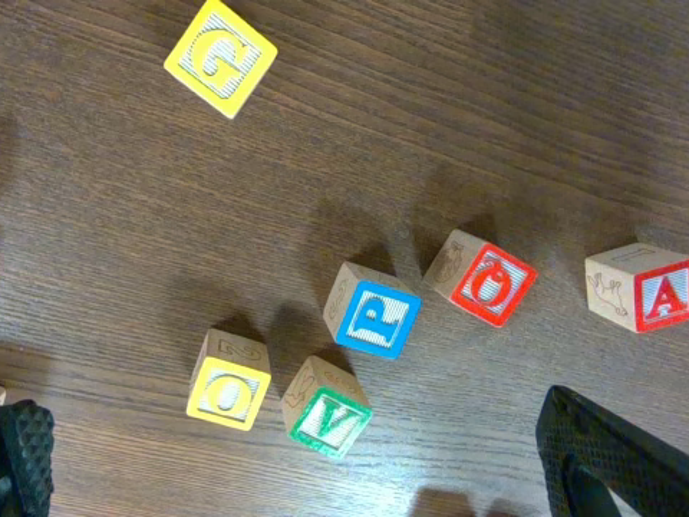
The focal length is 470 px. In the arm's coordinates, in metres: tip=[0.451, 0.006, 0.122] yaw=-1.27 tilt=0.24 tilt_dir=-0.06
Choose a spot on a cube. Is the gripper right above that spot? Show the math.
Cube: at (642, 277)
Going straight down, the gripper lands at: (254, 268)
Offset right in the image: about 0.172 m
Offset up in the image: about 0.001 m
Image right, in the arm's axes = (cos(yaw), sin(yaw)) = (cos(-1.27), sin(-1.27)) = (0.296, -0.955)
Image up, in the arm's axes = (-sin(yaw), cos(yaw)) = (0.955, 0.296)
Move = offset right * image right + offset up * image up = 0.172 * (0.296, -0.955) + 0.001 * (0.955, 0.296) = (0.052, -0.164) m
New position = tip + move = (0.451, 0.006) + (0.052, -0.164) = (0.503, -0.158) m
Length of the move = sqrt(0.052^2 + (-0.164)^2) = 0.172 m
Lined up (within 0.02 m)? 0.172 >= 0.02, so no
